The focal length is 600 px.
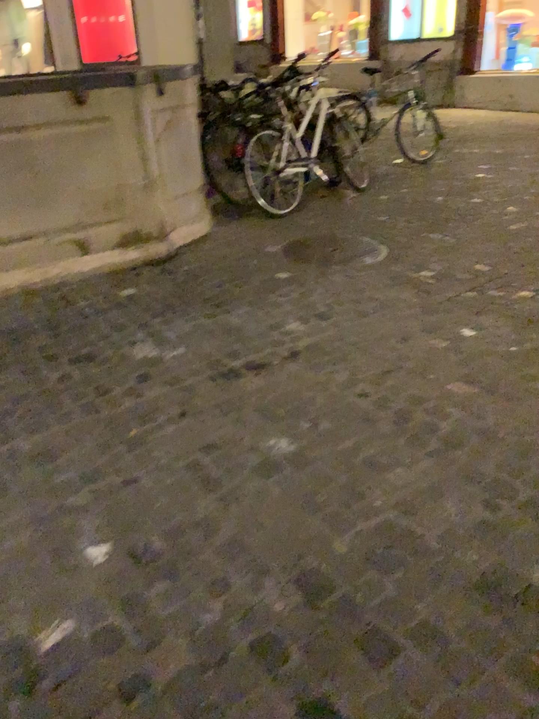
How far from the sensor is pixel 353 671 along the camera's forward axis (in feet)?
4.33

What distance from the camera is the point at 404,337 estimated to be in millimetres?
2875

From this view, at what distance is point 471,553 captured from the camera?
1619 millimetres

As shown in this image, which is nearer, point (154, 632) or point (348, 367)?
point (154, 632)

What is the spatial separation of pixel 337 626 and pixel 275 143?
13.8 ft

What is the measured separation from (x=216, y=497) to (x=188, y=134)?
10.2 ft

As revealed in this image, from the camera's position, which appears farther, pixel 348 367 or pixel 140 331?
pixel 140 331

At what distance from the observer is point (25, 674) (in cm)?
136

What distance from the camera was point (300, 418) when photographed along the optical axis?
227 cm

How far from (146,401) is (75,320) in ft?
3.00

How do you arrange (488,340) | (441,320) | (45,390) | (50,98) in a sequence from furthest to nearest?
(50,98)
(441,320)
(488,340)
(45,390)

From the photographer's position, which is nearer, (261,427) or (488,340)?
(261,427)

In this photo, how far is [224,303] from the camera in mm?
3271

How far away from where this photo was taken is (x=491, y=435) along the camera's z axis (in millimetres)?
2117

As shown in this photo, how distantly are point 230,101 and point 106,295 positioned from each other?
2.35 metres

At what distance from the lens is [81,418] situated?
2.33m

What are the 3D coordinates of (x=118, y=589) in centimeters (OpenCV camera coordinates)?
(-39, 62, 156)

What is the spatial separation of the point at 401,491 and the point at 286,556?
451mm

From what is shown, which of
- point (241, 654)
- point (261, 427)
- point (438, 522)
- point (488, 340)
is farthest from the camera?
point (488, 340)

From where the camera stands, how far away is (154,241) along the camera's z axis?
3896 mm

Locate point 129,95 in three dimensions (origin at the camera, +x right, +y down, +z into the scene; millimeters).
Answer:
(-816, -1501, 3492)

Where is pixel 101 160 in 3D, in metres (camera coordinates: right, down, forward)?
(-0.99, -1.13, 3.53)

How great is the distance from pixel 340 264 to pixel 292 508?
2.30m
